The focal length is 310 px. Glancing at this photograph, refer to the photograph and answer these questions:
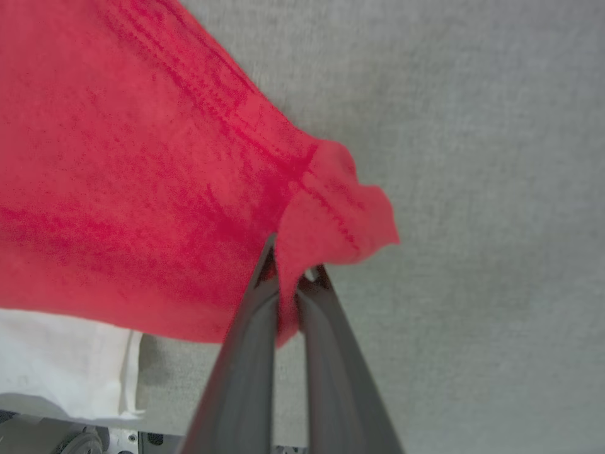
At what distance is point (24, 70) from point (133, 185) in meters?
0.060

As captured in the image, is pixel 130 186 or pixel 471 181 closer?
pixel 130 186

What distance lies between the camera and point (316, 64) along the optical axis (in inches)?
4.89

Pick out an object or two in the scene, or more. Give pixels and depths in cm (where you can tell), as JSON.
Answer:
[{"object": "white sleeve", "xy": [42, 359]}, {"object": "garment", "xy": [74, 177], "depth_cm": 11.4}]

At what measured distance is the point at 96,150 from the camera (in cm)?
11.6

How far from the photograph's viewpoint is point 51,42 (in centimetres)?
10.6

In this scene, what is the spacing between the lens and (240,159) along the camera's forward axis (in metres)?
0.118

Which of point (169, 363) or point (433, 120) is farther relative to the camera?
point (169, 363)

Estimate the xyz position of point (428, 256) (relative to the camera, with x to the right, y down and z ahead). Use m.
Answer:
(0.058, 0.013, 0.145)

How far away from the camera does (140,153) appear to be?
11.8 cm

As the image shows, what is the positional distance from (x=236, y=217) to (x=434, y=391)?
13.7cm

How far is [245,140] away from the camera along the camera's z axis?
0.116 meters

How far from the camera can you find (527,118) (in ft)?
0.436

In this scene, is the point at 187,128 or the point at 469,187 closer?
the point at 187,128

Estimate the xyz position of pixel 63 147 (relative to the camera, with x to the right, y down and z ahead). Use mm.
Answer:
(-94, -31, 114)

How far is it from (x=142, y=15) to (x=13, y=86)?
0.187ft

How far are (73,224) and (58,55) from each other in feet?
0.213

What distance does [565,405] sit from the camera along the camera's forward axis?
0.163m
